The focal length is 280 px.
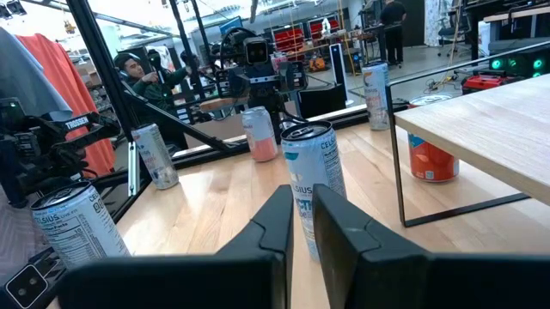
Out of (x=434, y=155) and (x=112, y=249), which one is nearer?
(x=112, y=249)

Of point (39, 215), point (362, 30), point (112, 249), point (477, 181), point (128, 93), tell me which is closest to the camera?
point (39, 215)

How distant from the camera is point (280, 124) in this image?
29.53 inches

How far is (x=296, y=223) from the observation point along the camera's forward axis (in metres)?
0.406

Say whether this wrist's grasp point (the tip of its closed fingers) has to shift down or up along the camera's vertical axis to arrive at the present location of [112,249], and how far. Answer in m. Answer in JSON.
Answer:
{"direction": "down", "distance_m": 0.087}

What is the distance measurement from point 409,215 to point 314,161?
192 millimetres

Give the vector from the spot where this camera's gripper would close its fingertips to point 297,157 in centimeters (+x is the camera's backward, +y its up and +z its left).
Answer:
(-14.6, 1.6, -1.0)

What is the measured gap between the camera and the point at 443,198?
375mm

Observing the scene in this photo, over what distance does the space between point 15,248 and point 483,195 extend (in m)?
0.646

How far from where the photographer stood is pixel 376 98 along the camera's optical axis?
64.5 centimetres

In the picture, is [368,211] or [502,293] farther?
[368,211]

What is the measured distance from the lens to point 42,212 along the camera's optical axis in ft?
0.888

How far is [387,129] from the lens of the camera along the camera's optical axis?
2.182 feet

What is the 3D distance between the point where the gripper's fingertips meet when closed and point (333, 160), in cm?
15.8

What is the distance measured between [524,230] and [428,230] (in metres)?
0.091

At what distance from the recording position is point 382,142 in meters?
0.596

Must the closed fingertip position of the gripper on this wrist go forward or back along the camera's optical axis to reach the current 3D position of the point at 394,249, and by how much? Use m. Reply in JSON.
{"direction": "back", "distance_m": 0.050}

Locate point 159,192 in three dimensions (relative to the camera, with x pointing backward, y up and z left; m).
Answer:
(-0.651, -0.089, 0.271)

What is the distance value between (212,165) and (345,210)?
0.686m

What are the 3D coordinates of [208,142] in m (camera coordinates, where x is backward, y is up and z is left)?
(-0.753, 0.034, 0.180)

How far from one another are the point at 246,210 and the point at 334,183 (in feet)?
0.806

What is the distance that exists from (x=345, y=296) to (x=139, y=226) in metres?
0.535

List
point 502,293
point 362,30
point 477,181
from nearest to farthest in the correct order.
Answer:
point 502,293 < point 477,181 < point 362,30

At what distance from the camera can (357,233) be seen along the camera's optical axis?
6.7 cm

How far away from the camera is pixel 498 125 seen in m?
0.210

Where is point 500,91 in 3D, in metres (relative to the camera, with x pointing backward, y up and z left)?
(-0.281, 0.064, -0.229)

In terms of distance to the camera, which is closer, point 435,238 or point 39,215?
point 39,215
